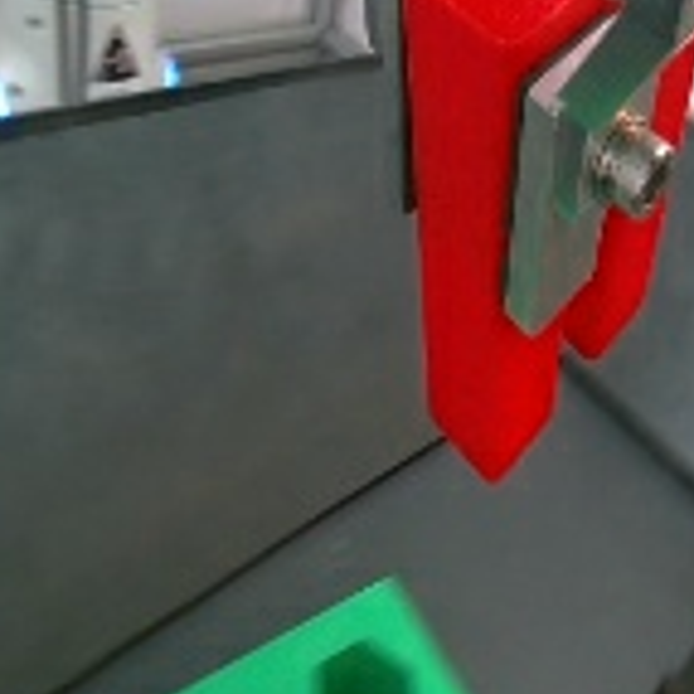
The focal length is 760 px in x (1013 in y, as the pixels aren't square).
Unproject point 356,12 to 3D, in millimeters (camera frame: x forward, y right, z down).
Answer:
(1058, 16, -344)

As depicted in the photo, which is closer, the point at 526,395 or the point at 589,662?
the point at 526,395

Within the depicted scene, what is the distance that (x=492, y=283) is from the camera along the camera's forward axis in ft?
0.457

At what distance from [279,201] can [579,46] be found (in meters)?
0.397

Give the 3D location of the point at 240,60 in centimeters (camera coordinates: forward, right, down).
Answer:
(102.2, -13.6, -28.0)

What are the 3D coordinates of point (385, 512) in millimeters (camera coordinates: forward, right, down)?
(514, 27, 84)

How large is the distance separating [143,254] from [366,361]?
0.517 feet

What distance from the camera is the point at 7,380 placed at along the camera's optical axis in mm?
396

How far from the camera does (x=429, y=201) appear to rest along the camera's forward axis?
0.140 m

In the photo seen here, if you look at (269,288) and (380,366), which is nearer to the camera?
(269,288)

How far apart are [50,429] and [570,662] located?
31.5cm

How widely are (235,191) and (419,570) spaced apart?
8.38 inches

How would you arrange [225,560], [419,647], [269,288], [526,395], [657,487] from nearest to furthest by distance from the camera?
[526,395], [419,647], [225,560], [269,288], [657,487]

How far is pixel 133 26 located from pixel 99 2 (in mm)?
33

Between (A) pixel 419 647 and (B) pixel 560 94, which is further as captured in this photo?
(A) pixel 419 647

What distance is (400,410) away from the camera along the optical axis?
1.765ft

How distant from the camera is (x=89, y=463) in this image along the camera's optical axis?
41.5 cm

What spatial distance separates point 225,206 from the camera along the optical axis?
0.474 meters

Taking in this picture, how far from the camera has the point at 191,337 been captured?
0.453m

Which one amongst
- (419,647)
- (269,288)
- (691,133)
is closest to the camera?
(419,647)

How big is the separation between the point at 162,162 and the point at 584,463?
1.143 ft

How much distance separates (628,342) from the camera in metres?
0.623

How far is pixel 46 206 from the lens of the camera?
41.5cm
